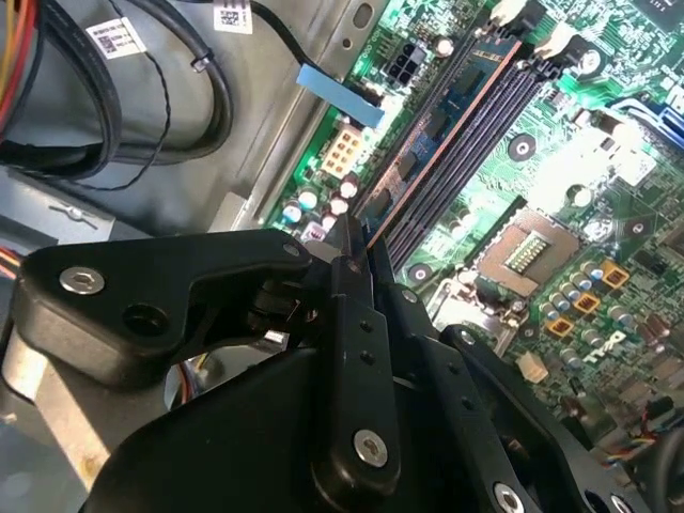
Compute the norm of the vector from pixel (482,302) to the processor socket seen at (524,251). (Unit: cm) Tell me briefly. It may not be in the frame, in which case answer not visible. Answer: The real-world distance between pixel (482,302) and the processor socket seen at (524,251) is approximately 3.3 cm.
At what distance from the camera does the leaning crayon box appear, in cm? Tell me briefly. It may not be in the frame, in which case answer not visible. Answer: not visible
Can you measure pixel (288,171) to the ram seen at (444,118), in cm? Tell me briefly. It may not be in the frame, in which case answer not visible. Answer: Measured point to point, pixel (288,171) and the ram seen at (444,118) are 7.4 cm apart.
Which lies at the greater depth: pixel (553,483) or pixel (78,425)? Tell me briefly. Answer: Of pixel (553,483) and pixel (78,425), the one with the larger depth is pixel (553,483).
